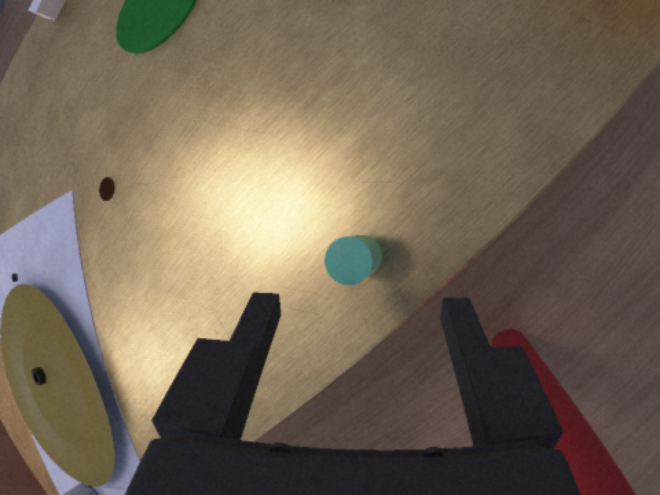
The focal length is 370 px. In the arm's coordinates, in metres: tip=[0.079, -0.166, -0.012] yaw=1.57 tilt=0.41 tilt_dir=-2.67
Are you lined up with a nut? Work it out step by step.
Nut: at (39, 376)
Where the gripper would land: (384, 279)
Error right in the picture ≈ -0.386 m
Error up in the picture ≈ -0.142 m
Picture right, in the arm's axes = (cos(yaw), sin(yaw)) = (cos(1.57), sin(1.57)) = (0.001, 1.000)
Picture up, in the arm's axes = (-sin(yaw), cos(yaw)) = (-1.000, 0.001)
Move = error right × picture right + error up × picture up = -0.386 × (0.001, 1.000) + (-0.142) × (-1.000, 0.001) = (0.142, -0.386) m
Goal = tip + move = (0.079, -0.166) + (0.142, -0.386) = (0.221, -0.552) m
Length of the move = √(0.142² + (-0.386)²) = 0.411 m
Lined up (within 0.02 m)? 0.411 ≥ 0.02, so no
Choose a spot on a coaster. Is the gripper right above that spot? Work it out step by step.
Coaster: at (150, 22)
Where the gripper would land: (384, 279)
Error right in the picture ≈ -0.206 m
Error up in the picture ≈ 0.211 m
Picture right, in the arm's axes = (cos(yaw), sin(yaw)) = (cos(1.57), sin(1.57)) = (0.001, 1.000)
Picture up, in the arm's axes = (-sin(yaw), cos(yaw)) = (-1.000, 0.001)
Move = error right × picture right + error up × picture up = -0.206 × (0.001, 1.000) + 0.211 × (-1.000, 0.001) = (-0.211, -0.206) m
Goal = tip + move = (0.079, -0.166) + (-0.211, -0.206) = (-0.132, -0.372) m
Length of the move = √((-0.211)² + (-0.206)²) = 0.295 m
Lined up (within 0.02 m)? 0.295 ≥ 0.02, so no
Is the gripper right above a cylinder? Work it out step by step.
Cylinder: at (352, 259)
Where the gripper would land: (384, 279)
Error right in the picture ≈ -0.012 m
Error up in the picture ≈ 0.015 m
Picture right, in the arm's axes = (cos(yaw), sin(yaw)) = (cos(1.57), sin(1.57)) = (0.001, 1.000)
Picture up, in the arm's axes = (-sin(yaw), cos(yaw)) = (-1.000, 0.001)
Move = error right × picture right + error up × picture up = -0.012 × (0.001, 1.000) + 0.015 × (-1.000, 0.001) = (-0.015, -0.012) m
Goal = tip + move = (0.079, -0.166) + (-0.015, -0.012) = (0.064, -0.178) m
Length of the move = √((-0.015)² + (-0.012)²) = 0.019 m
Lined up (within 0.02 m)? 0.019 < 0.02, so yes
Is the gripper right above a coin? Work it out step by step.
Coin: at (106, 189)
Where the gripper would land: (384, 279)
Error right in the picture ≈ -0.239 m
Error up in the picture ≈ 0.062 m
Picture right, in the arm's axes = (cos(yaw), sin(yaw)) = (cos(1.57), sin(1.57)) = (0.001, 1.000)
Picture up, in the arm's axes = (-sin(yaw), cos(yaw)) = (-1.000, 0.001)
Move = error right × picture right + error up × picture up = -0.239 × (0.001, 1.000) + 0.062 × (-1.000, 0.001) = (-0.062, -0.239) m
Goal = tip + move = (0.079, -0.166) + (-0.062, -0.239) = (0.017, -0.405) m
Length of the move = √((-0.062)² + (-0.239)²) = 0.247 m
Lined up (within 0.02 m)? 0.247 ≥ 0.02, so no
